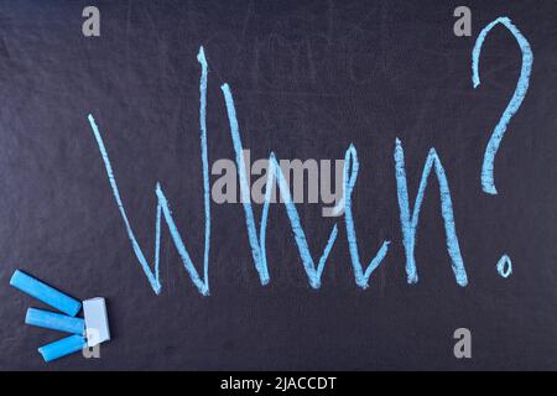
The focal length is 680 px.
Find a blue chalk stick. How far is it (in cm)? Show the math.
Location: (45, 293)
Opposite edges: (12, 276), (78, 311)
Size in pixels = √((78 - 12)² + (311 - 276)²) = 75 px
Physical size ≈ 5.0 cm
Distance = focal length · physical size / size in pixels = 680 · 5.0 / 75 = 45.3 cm
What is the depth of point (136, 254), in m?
0.46
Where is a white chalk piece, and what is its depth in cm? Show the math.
Location: (95, 321)
Opposite edges: (93, 298), (98, 343)
Size in pixels = √((98 - 93)² + (343 - 298)²) = 45 px
Physical size ≈ 3.0 cm
Distance = focal length · physical size / size in pixels = 680 · 3.0 / 45 = 45.3 cm
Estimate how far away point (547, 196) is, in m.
0.46
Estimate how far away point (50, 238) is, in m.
0.46
